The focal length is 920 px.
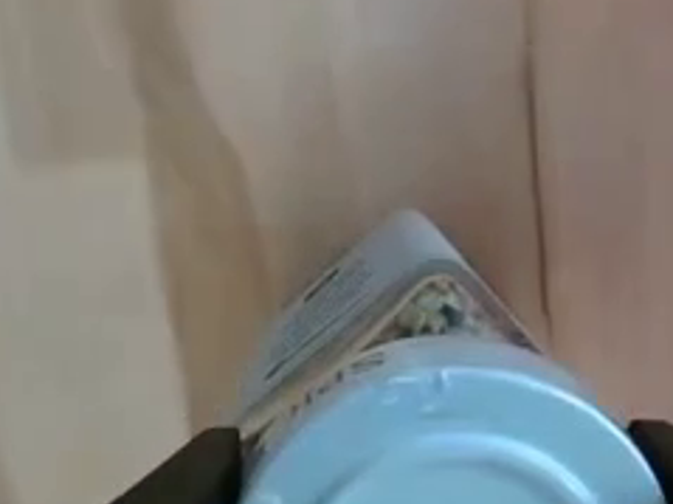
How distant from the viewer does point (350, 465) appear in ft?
0.28

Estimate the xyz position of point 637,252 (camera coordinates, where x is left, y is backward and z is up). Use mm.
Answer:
(-65, -197, 0)

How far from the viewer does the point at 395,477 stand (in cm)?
8.5

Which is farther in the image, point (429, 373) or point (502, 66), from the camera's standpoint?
point (502, 66)

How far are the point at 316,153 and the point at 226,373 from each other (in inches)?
2.05

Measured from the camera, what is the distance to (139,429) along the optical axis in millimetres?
205

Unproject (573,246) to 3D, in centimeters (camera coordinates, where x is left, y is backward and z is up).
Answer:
(-5.1, -19.7, 0.1)

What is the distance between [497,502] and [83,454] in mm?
143

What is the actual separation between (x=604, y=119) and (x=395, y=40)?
4.7 centimetres

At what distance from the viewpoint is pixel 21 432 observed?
0.678ft

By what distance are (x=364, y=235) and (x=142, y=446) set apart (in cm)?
6.9

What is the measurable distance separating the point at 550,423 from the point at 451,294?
0.04 metres

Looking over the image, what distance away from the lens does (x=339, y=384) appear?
89 mm

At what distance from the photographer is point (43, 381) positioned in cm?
20.5

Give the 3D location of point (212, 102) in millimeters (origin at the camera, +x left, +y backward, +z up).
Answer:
(26, -197, 31)

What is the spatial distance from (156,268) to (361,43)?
6.5 cm

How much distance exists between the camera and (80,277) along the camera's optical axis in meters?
0.20

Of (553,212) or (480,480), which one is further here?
(553,212)

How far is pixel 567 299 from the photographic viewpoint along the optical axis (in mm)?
199

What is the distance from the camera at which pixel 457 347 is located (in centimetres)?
9.2
